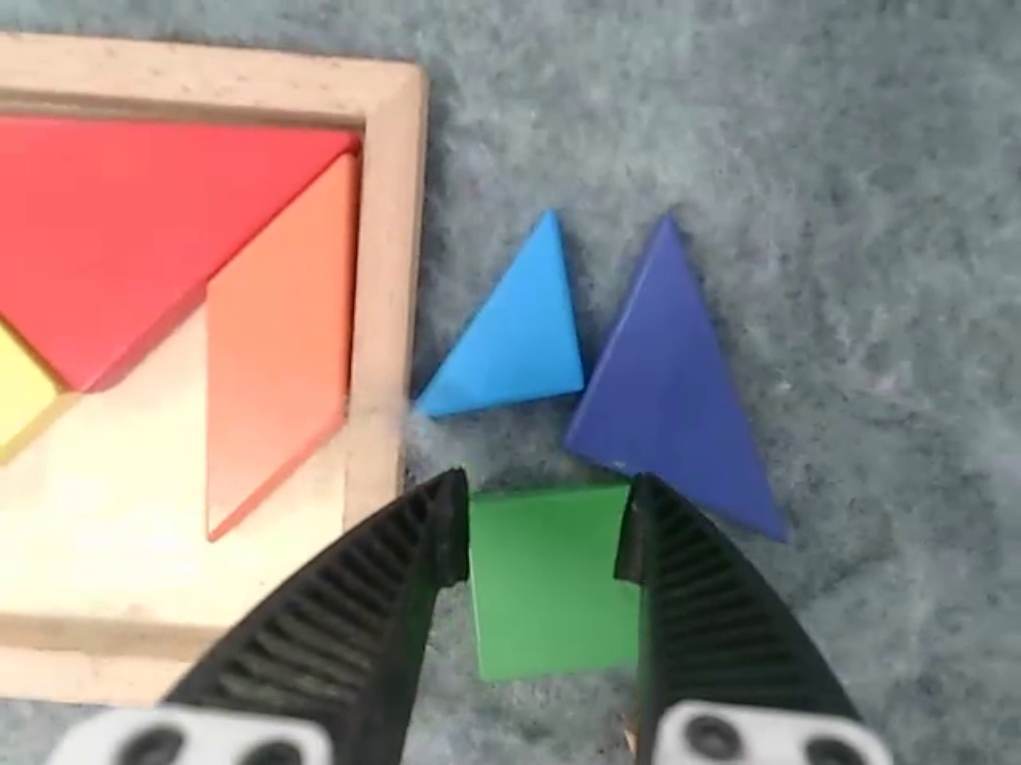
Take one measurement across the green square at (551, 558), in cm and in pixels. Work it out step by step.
True span ≈ 3.5 cm
Edges: (546, 489), (561, 672)
Span in the image = √((561 - 546)² + (672 - 489)²) = 184 px
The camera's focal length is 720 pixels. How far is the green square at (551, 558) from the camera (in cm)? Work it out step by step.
Depth = focal length · true span / span in the image = 720 · 3.5 / 184 = 13.7 cm
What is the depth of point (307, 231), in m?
0.13
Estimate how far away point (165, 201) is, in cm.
13.0
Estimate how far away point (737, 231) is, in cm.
13.9
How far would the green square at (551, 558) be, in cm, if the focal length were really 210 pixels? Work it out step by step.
Depth = focal length · true span / span in the image = 210 · 3.5 / 184 = 4.0 cm
